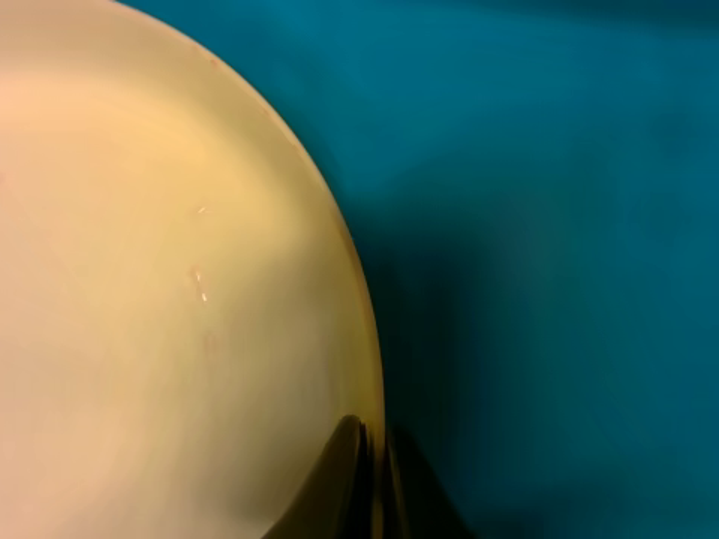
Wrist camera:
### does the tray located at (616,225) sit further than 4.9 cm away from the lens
Yes

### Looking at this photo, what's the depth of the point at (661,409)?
Around 10.1 cm

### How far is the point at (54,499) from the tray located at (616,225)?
Around 13.9 cm

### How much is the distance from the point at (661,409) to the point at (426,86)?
Around 8.8 cm

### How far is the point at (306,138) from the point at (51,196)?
Around 6.2 cm

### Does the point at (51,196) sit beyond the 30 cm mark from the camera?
No

